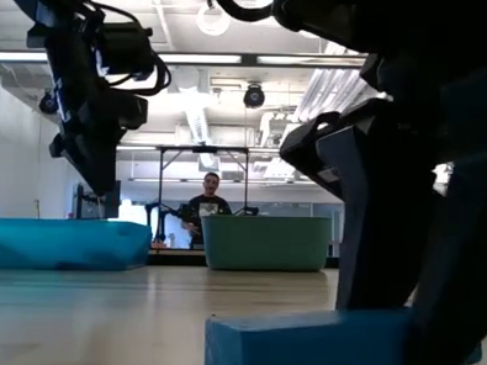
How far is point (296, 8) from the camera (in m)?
0.134
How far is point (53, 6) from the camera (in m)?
0.492
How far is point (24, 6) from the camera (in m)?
0.519
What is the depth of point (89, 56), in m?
0.516
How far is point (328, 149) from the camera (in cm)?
16.9
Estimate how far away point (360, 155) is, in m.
0.153
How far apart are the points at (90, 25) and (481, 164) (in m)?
0.534
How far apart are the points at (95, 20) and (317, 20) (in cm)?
45.5
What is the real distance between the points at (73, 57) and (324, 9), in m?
0.447
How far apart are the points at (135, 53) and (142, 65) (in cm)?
2.1
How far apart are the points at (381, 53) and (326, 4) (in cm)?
3.5
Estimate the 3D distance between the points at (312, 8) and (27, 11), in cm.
52.1
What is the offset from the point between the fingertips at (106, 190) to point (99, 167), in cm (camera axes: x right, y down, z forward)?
0.0, -2.8, -2.9
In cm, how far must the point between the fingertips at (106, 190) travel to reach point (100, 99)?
13.3
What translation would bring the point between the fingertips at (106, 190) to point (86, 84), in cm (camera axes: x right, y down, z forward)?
-1.6, -13.2, -2.8
